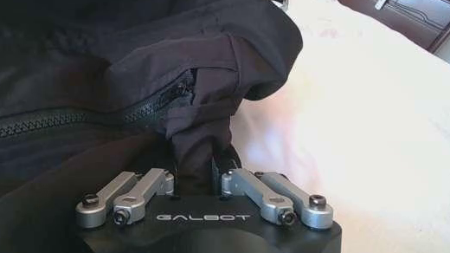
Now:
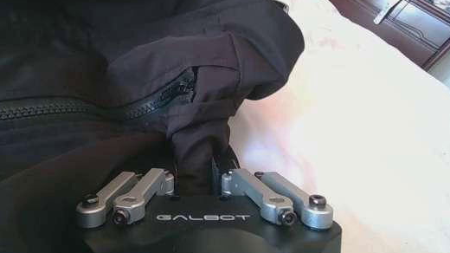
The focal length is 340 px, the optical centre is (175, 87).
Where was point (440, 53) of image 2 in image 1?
[446, 33]
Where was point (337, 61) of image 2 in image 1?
[339, 50]
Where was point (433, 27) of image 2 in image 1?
[437, 7]
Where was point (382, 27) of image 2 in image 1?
[384, 12]
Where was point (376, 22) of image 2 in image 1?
[377, 7]
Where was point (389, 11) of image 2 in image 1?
out of view
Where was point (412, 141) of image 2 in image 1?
[420, 126]
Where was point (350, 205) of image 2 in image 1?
[358, 196]
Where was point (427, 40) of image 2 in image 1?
[431, 21]
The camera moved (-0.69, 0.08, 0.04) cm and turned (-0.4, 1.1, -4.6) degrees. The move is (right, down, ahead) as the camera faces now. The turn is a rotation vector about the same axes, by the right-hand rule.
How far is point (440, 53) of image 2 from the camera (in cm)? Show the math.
Same point in image 1: (446, 33)
Lens distortion: small
With the camera's turn undone = (446, 33) rotated by (0.4, -1.1, 4.6) degrees = (439, 53)
Parallax in x = 439 - 440 = -1 px, too small to triangulate
Depth by eye ≈ 233.8 cm
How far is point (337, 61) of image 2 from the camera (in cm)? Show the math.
Same point in image 1: (339, 50)
Lens distortion: small
With the camera's turn undone = (339, 50) rotated by (0.4, -1.1, 4.6) degrees = (334, 61)
Parallax in x = 334 - 337 = -3 px, too small to triangulate
Depth by eye ≈ 62.0 cm
